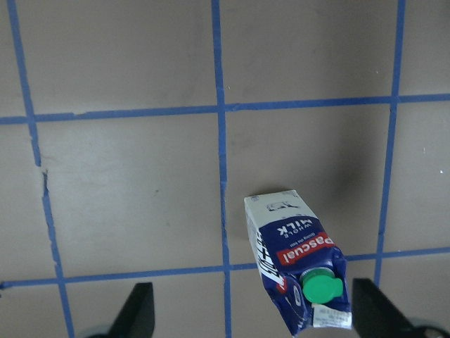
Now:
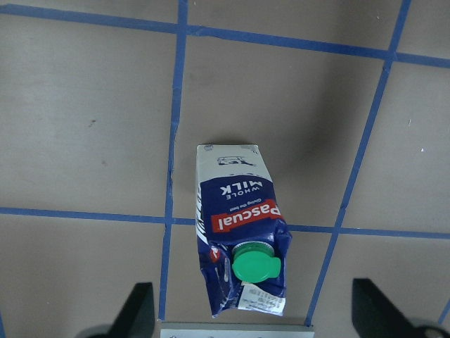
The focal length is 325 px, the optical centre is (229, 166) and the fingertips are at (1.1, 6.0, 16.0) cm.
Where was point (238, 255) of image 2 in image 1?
[306, 281]
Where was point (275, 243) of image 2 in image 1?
[334, 267]
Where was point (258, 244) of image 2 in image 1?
[320, 270]
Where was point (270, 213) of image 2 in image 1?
[325, 243]
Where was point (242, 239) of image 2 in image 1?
[306, 267]
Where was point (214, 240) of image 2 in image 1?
[285, 271]
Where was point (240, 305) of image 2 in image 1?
[314, 323]
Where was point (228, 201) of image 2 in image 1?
[286, 239]
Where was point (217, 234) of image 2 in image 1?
[285, 266]
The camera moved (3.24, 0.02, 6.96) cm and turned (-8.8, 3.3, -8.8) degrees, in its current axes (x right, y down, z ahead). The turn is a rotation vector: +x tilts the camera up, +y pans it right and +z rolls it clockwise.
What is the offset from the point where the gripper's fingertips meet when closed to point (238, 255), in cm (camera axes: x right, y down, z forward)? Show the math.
Same point in image 1: (306, 281)
Lens distortion: small
Without the rotation = (306, 281) rotated by (8.8, -3.3, 8.8) degrees = (270, 235)
Parallax in x = 270 - 238 = 32 px
Pixels from centre = 270 - 229 = 41 px
Depth = (focal length * move right - pixels from centre * move ahead) / parallax = (325 * 3.24 - 41 * 6.96) / 32 = (1053 - 285.36) / 32 = 767.64 / 32 = 24.0 cm
Right of the camera = (x - centre x) * depth / focal length = (238 - 229) * 24.0 / 325 = 0.7 cm
Down from the camera = (y - centre y) * depth / focal length = (255 - 166) * 24.0 / 325 = 6.6 cm
Offset = (right, down, depth) - fingertips = (0.7, 6.6, 24.0) - (1.1, 6.0, 16.0) = (-0.4, 0.6, 8.0) cm
Would closing now pinch that exact spot? no
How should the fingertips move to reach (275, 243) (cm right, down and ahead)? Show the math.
Same point in image 1: (334, 267)
Lens distortion: small
Without the rotation = (334, 267) rotated by (8.8, -3.3, 8.8) degrees = (298, 226)
Parallax in x = 298 - 275 = 23 px
Pixels from centre = 298 - 229 = 69 px
Depth = (focal length * move right - pixels from centre * move ahead) / parallax = (325 * 3.24 - 69 * 6.96) / 23 = (1053 - 480.24) / 23 = 572.76 / 23 = 24.9 cm
Right of the camera = (x - centre x) * depth / focal length = (275 - 229) * 24.9 / 325 = 3.5 cm
Down from the camera = (y - centre y) * depth / focal length = (243 - 166) * 24.9 / 325 = 5.9 cm
Offset = (right, down, depth) - fingertips = (3.5, 5.9, 24.9) - (1.1, 6.0, 16.0) = (2.4, -0.1, 8.9) cm
Would closing now pinch that exact spot? no
